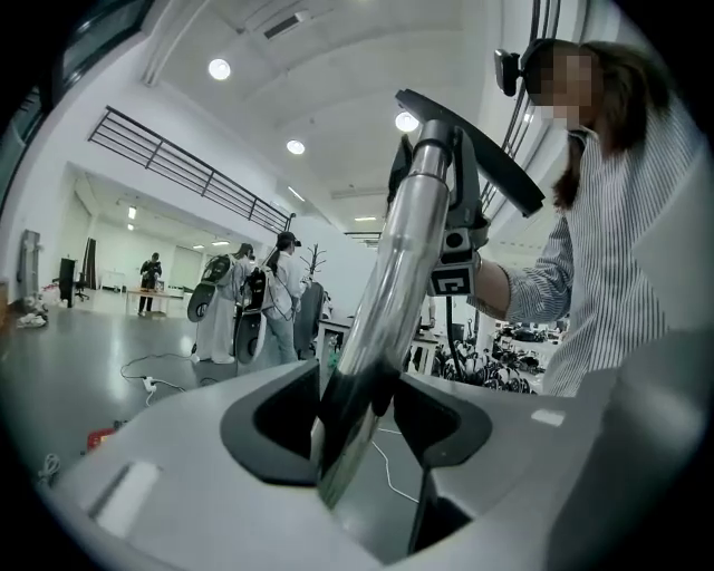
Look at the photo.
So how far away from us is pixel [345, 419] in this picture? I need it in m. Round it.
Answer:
0.1 meters
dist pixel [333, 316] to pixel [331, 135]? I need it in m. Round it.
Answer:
5.4 meters
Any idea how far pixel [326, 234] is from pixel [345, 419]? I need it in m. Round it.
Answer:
5.4 meters
